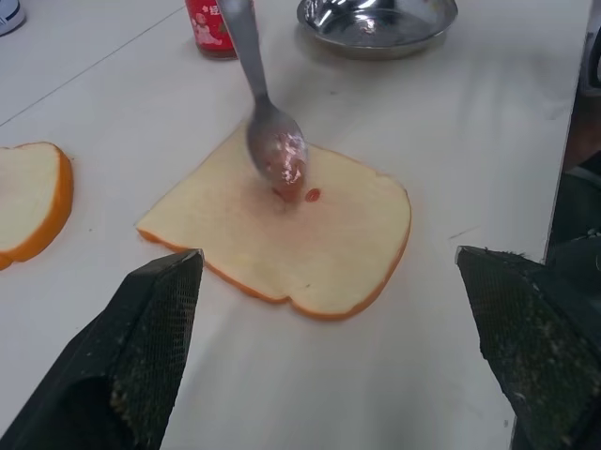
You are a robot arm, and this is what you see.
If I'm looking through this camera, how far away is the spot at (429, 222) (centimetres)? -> 21.3
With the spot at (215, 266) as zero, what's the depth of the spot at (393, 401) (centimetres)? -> -3.7
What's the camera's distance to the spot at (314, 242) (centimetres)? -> 19.8
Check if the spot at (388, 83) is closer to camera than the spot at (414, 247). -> No.
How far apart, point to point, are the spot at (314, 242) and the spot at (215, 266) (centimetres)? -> 5.3
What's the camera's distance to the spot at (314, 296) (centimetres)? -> 17.8
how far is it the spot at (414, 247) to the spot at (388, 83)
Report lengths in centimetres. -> 16.1
